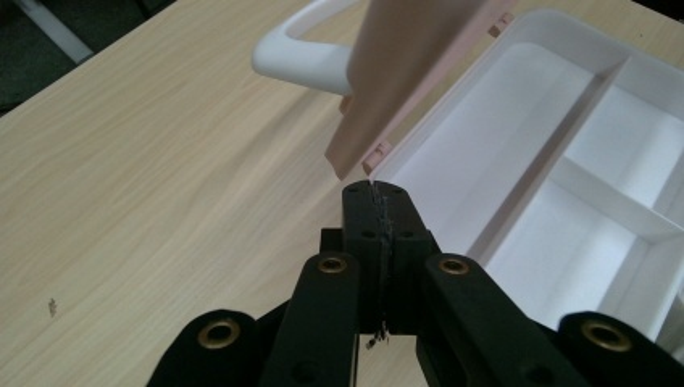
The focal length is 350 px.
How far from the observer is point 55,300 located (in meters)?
0.30

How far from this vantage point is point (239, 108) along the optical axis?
0.38m

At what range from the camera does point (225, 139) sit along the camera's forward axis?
363 mm

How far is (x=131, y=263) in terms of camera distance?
310 millimetres

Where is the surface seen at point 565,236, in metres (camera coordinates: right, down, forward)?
(0.149, 0.028, 0.232)

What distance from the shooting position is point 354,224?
0.09 metres

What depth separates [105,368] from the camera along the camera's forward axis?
276 millimetres

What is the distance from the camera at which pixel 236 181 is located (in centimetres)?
34.4

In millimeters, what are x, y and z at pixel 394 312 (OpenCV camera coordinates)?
(12, 28, 82)

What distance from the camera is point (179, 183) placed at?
0.34 m

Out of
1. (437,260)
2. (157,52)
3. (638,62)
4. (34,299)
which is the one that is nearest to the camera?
(437,260)

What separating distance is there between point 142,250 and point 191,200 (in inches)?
2.39

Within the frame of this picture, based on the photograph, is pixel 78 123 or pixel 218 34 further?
pixel 218 34

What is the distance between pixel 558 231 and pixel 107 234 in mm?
373

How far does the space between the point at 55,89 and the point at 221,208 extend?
25.1 centimetres

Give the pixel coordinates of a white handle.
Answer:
[299,54]

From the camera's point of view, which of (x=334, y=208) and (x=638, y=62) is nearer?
(x=638, y=62)

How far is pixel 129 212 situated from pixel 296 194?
0.16 metres
